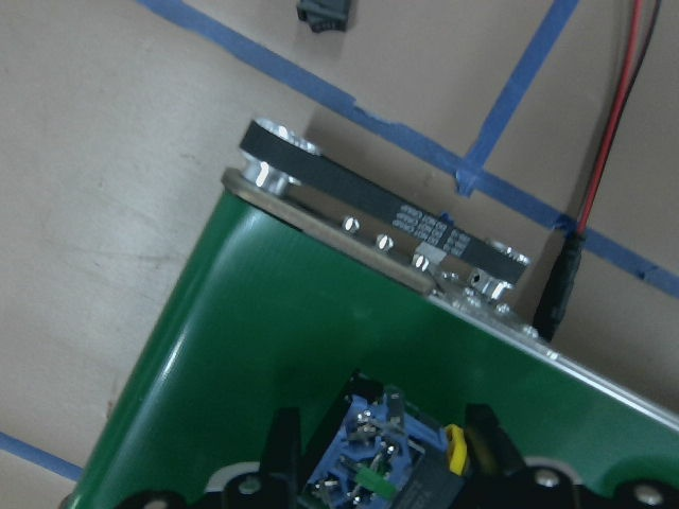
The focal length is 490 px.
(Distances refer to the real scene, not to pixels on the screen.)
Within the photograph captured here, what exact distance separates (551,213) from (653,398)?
0.385ft

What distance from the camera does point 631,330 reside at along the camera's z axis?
0.251 m

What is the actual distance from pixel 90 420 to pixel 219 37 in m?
0.206

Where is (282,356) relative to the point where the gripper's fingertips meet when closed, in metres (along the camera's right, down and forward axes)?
(-0.033, -0.023, 0.011)

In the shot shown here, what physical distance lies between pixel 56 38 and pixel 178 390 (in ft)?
0.550

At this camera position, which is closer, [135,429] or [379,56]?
[135,429]

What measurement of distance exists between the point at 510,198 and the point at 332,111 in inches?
3.70

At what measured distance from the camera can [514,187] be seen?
0.234m

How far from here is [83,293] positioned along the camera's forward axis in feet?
0.809

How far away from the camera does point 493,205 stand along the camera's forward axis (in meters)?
0.236

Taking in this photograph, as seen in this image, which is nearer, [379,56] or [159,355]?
[159,355]

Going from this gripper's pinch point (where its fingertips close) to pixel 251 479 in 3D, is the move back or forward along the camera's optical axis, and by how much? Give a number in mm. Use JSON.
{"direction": "back", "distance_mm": 50}

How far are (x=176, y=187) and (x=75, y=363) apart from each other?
10.8 cm

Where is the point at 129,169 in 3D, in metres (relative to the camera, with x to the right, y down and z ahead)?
(-0.100, -0.041, 0.233)

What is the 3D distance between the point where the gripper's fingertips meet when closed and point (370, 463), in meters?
0.012

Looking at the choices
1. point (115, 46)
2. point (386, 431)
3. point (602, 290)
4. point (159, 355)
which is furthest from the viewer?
point (602, 290)

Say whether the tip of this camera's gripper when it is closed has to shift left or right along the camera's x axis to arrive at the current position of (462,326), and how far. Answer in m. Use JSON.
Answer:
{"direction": "right", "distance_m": 0.029}

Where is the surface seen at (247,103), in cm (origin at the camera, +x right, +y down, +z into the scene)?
(-4.3, -7.0, 22.6)

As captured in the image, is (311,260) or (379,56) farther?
(379,56)

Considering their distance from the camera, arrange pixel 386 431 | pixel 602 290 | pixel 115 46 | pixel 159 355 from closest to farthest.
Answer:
pixel 386 431, pixel 159 355, pixel 115 46, pixel 602 290

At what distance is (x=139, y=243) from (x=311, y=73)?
116mm

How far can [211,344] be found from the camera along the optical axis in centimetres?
17.0

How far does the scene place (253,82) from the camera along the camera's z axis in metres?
0.224

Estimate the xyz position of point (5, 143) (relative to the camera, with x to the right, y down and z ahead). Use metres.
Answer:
(-0.158, -0.053, 0.230)

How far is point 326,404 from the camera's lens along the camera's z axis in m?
0.175

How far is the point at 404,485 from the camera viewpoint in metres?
0.148

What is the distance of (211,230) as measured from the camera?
0.166m
